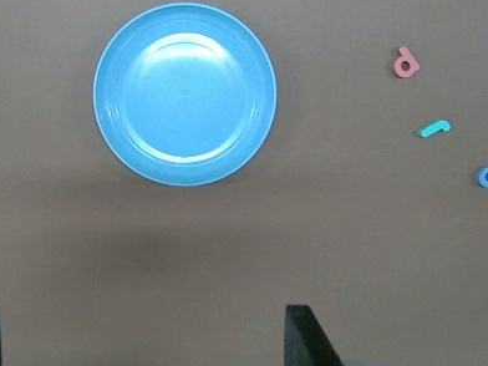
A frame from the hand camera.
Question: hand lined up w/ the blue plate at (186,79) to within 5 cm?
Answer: no

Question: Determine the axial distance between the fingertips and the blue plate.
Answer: The blue plate: 38.3 cm.

